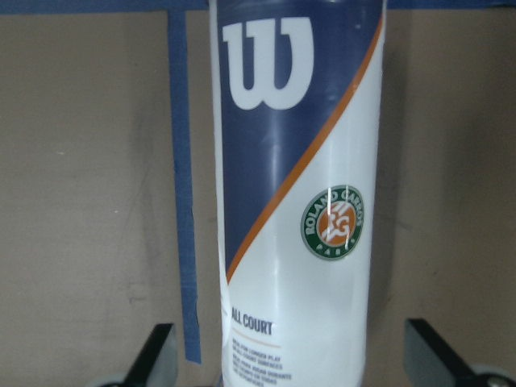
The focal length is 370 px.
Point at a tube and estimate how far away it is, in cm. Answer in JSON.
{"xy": [296, 64], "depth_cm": 13.0}
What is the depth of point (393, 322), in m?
0.24
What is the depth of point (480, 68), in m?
0.20
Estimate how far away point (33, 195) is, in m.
0.22
